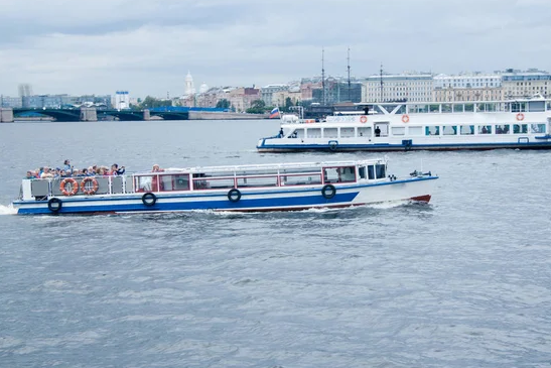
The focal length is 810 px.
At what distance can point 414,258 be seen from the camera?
25029 mm

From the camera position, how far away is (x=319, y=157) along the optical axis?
6480 cm

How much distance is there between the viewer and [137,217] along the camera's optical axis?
34.0m

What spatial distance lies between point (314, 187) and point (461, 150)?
125ft

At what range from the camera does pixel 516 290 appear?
21.2 m

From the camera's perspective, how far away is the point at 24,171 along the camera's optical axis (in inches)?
2374

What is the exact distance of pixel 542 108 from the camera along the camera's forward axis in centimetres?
7000

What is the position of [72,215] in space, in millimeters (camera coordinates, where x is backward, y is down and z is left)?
(-34859, 1346, 8771)

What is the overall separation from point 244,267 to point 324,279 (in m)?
2.85

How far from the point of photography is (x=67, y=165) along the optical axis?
36.6 meters

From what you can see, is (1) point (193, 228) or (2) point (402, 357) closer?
(2) point (402, 357)

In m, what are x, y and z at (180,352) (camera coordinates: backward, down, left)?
(-17.24, 3.58, 2.02)

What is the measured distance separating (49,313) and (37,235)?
1094 cm

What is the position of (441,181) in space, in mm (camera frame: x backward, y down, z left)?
(-45713, -114, -9400)

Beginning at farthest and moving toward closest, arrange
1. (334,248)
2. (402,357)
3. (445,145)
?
(445,145) > (334,248) > (402,357)

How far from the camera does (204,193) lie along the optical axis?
34.2 metres

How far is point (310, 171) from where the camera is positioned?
3462 cm

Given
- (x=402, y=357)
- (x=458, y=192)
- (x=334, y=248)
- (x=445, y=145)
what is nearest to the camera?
(x=402, y=357)

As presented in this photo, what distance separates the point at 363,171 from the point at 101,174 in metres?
11.4

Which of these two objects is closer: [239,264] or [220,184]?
[239,264]

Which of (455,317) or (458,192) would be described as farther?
(458,192)

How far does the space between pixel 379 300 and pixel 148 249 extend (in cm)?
973

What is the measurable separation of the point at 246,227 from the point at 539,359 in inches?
635
